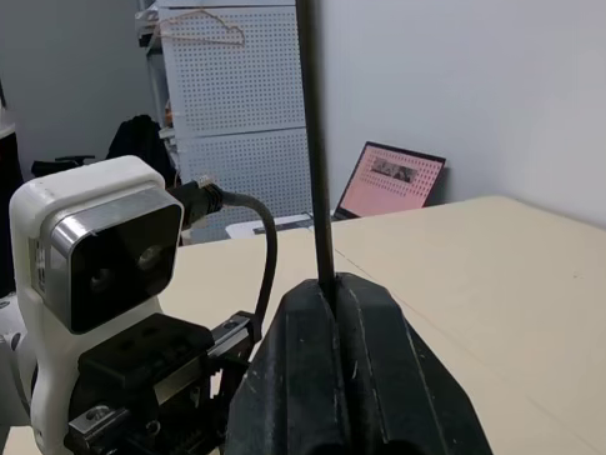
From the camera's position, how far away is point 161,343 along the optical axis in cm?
17.6

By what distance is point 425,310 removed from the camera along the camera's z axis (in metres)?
0.51

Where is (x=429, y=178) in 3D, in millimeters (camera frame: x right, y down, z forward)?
(262, -101, 1042)

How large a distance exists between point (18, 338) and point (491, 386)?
33.8cm

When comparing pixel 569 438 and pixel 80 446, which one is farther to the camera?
pixel 569 438

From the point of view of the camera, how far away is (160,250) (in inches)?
6.67

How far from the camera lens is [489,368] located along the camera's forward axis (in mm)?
414

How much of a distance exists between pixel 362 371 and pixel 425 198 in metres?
1.00

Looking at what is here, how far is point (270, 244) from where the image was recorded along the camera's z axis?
0.24 meters

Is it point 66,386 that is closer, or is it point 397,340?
point 397,340

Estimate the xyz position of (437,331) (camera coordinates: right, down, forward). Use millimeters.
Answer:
(129, 100, 473)

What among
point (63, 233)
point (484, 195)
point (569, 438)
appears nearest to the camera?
point (63, 233)

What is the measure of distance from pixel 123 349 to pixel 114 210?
5.4cm

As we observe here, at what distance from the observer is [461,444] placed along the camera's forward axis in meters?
0.06

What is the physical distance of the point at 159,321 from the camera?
191 millimetres

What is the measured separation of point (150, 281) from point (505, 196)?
82.5 centimetres

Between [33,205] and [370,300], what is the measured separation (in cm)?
10.9

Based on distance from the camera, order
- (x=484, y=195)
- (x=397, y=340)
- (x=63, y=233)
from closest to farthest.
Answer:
(x=397, y=340) < (x=63, y=233) < (x=484, y=195)

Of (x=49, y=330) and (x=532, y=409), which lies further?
(x=532, y=409)

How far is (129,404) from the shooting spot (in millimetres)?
153

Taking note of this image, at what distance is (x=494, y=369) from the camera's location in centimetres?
41.2

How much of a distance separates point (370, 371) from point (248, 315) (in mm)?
154

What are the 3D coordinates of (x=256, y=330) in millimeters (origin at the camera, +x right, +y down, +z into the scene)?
(-20, 46, 216)
